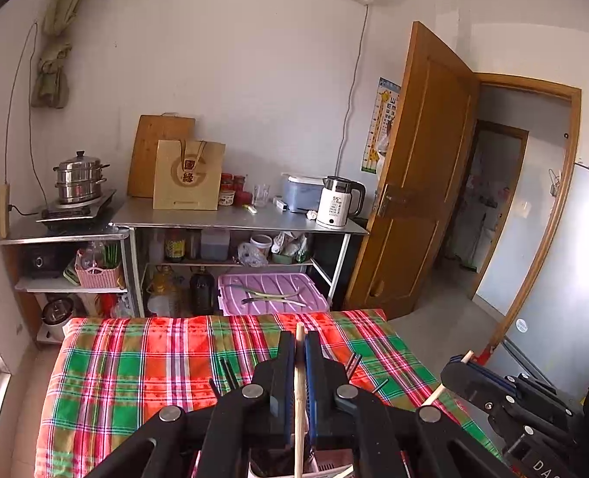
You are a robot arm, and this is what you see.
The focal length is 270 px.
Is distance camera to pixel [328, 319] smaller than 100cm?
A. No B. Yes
B
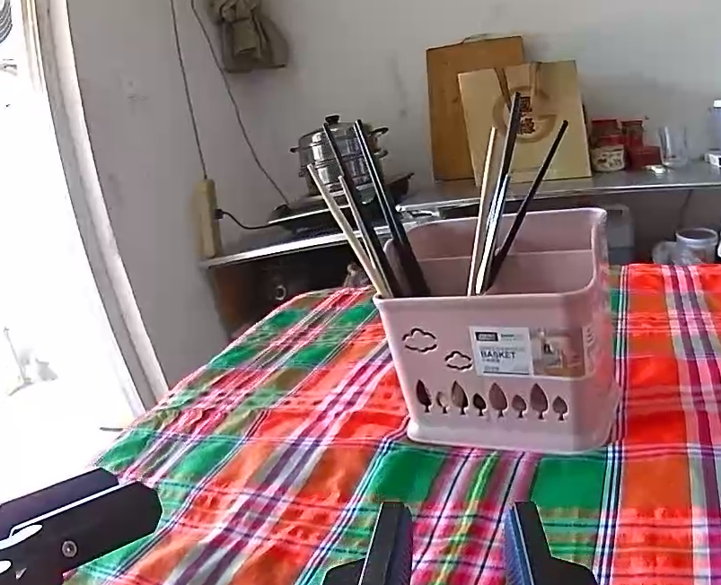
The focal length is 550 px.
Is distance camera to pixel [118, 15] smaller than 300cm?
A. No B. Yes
B
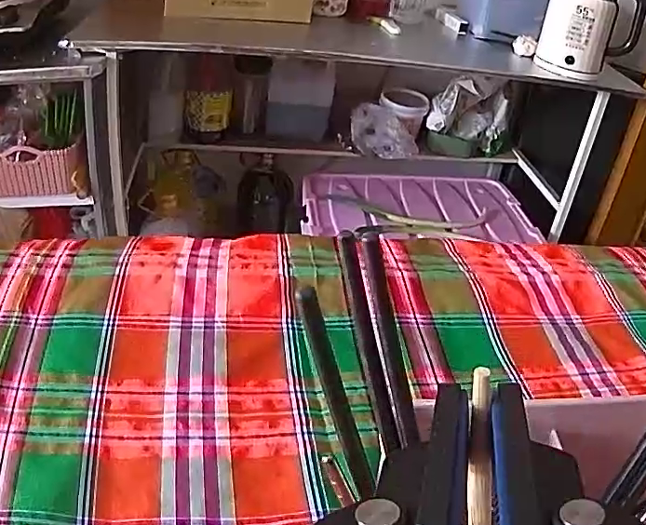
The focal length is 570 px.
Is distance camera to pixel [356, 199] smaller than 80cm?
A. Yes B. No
B
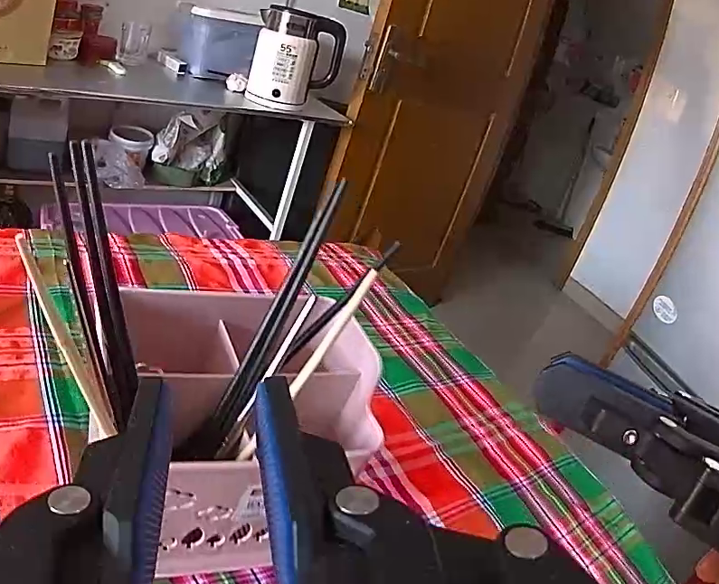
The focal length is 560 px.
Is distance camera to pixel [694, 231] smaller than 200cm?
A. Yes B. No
A
